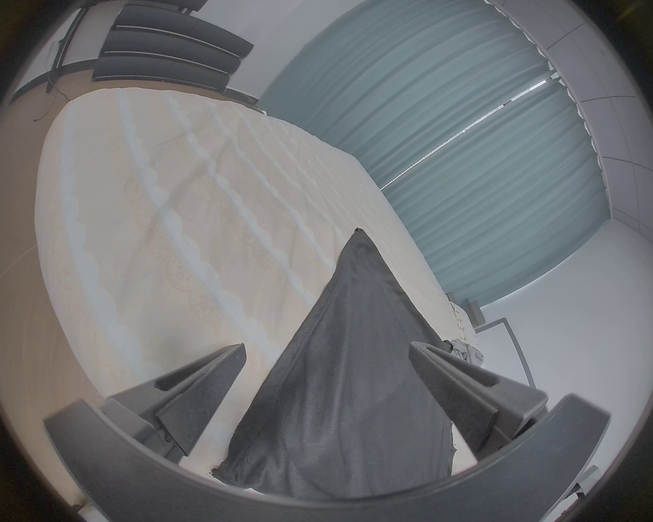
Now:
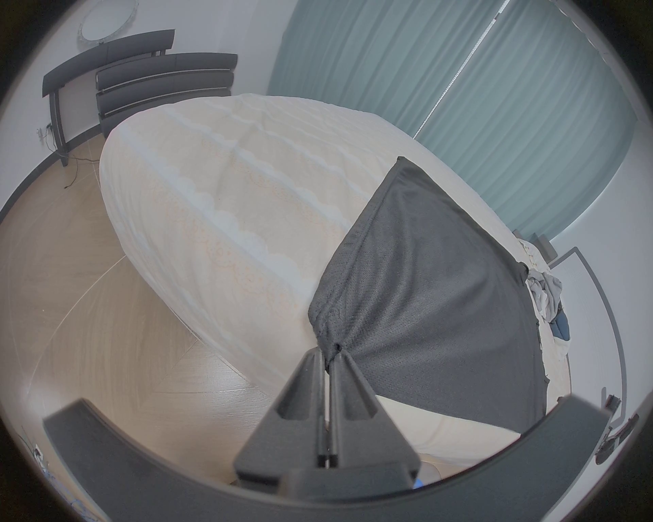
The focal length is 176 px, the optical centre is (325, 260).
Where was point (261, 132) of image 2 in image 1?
[210, 174]
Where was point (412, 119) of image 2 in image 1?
[388, 169]
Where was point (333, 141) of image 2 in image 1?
[293, 200]
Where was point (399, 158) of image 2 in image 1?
[356, 230]
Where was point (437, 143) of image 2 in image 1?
[401, 200]
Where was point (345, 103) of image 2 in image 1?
[330, 134]
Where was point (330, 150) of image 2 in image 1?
[284, 217]
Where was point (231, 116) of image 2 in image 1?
[186, 137]
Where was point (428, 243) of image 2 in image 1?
[355, 354]
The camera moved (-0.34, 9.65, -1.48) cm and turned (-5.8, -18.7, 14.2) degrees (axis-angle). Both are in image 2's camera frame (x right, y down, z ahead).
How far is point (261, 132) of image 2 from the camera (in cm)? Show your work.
In image 1: (210, 174)
Lens distortion: too large to triangulate
Depth by eye: about 20.8 cm
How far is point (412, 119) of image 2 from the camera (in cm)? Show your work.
In image 1: (388, 169)
Lens distortion: too large to triangulate
Depth by eye: about 110.4 cm
